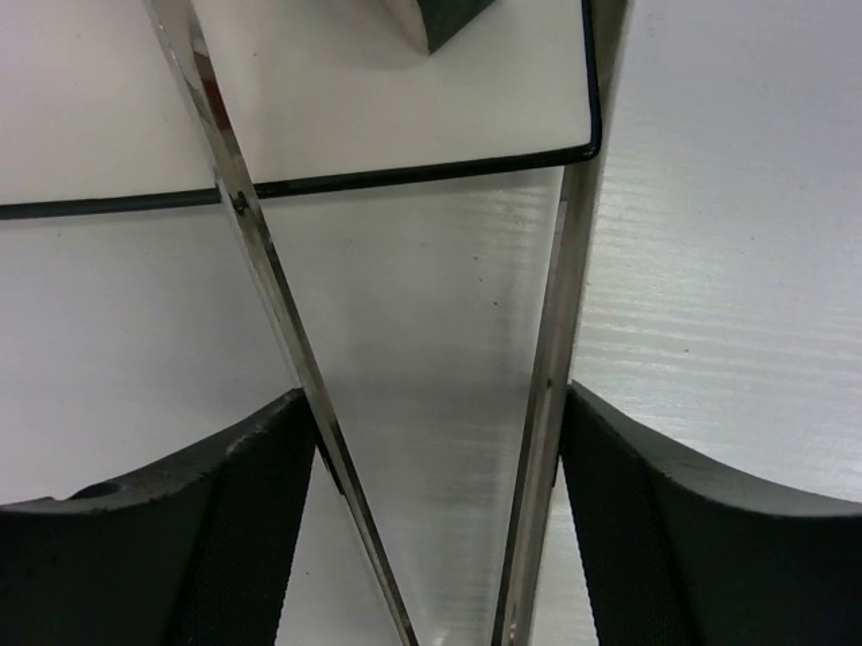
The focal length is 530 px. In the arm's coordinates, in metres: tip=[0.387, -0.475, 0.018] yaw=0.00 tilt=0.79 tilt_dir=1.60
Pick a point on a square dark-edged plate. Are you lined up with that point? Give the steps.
Square dark-edged plate: at (337, 104)
Where the gripper would land, going straight down: (433, 388)
Offset right in the image ≈ -0.023 m
Offset up in the image ≈ 0.076 m
Image right, in the arm's axes = (cos(yaw), sin(yaw)) = (cos(0.00), sin(0.00)) = (1.000, 0.000)
Image up, in the arm's axes = (-sin(yaw), cos(yaw)) = (0.000, 1.000)
Move = offset right * image right + offset up * image up = -0.023 * (1.000, 0.000) + 0.076 * (0.000, 1.000) = (-0.023, 0.076) m
Goal = tip + move = (0.387, -0.475) + (-0.023, 0.076) = (0.364, -0.399) m
Length of the move = sqrt((-0.023)^2 + 0.076^2) = 0.079 m
Lined up (within 0.02 m)? 0.079 >= 0.02, so no
